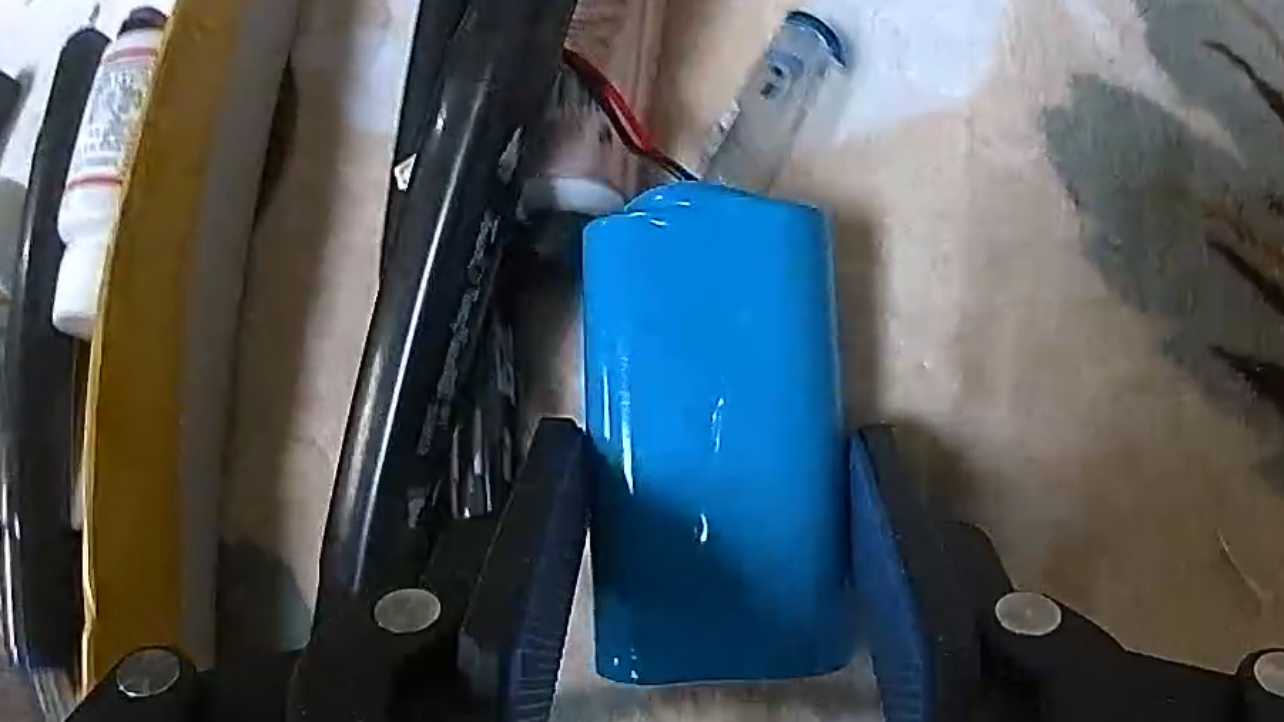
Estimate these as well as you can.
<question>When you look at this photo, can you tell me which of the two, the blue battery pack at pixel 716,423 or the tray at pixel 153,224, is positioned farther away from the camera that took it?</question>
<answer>tray</answer>
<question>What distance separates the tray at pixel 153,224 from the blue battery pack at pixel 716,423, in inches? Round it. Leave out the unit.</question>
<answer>4</answer>
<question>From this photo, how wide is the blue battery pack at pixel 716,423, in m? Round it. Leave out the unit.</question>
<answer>0.03</answer>
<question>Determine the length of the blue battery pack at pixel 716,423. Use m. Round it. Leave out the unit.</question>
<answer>0.07</answer>
